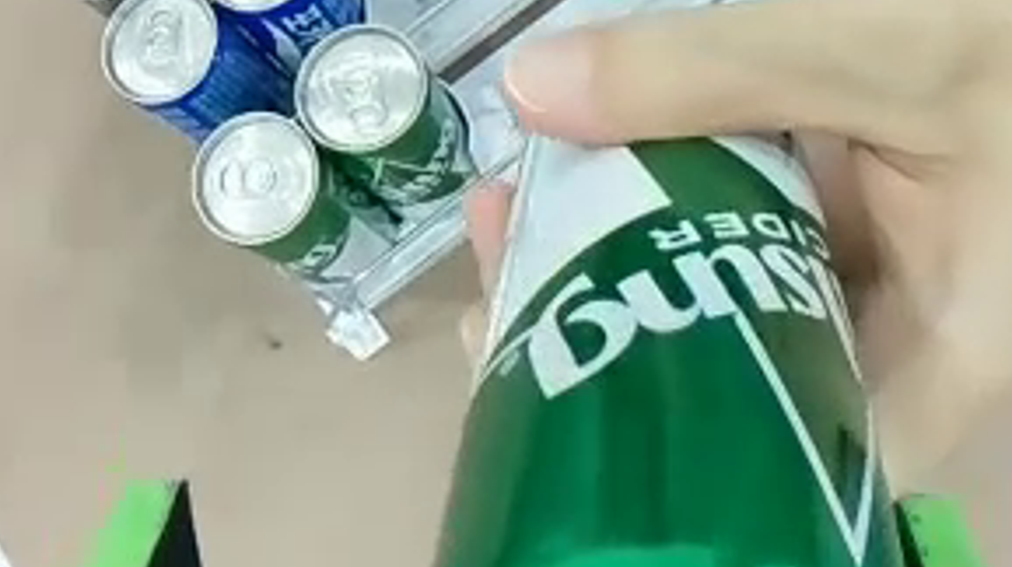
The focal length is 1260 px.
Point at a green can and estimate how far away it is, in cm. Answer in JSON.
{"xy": [264, 190], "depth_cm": 47.4}
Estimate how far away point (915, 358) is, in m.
0.22
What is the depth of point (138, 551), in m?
0.12
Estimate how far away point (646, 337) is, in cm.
13.9
